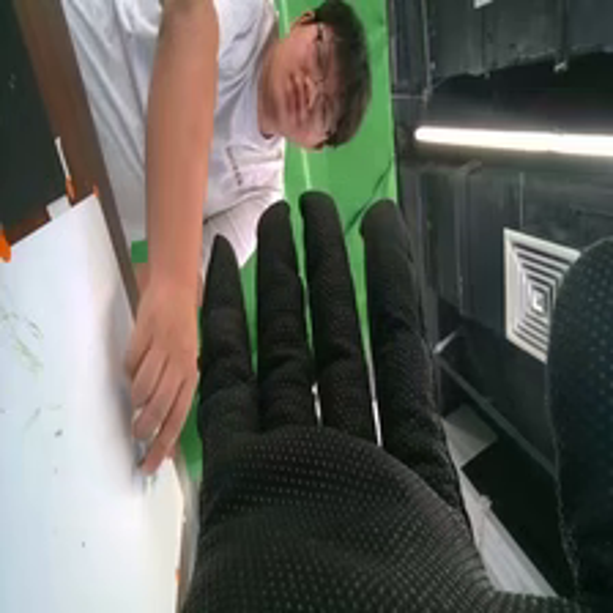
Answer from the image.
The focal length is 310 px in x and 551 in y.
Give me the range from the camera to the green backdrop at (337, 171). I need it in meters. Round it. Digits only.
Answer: 1.6
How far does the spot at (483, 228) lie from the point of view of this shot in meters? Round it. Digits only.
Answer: 2.3
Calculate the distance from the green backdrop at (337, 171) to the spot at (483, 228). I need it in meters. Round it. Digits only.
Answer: 1.3
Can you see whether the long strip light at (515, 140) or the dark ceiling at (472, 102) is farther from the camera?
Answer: dark ceiling
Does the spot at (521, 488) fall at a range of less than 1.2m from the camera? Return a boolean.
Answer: False
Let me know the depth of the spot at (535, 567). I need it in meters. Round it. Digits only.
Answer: 2.4
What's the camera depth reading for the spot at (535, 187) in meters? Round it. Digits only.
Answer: 1.9
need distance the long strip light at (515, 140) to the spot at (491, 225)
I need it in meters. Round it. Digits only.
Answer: 0.5
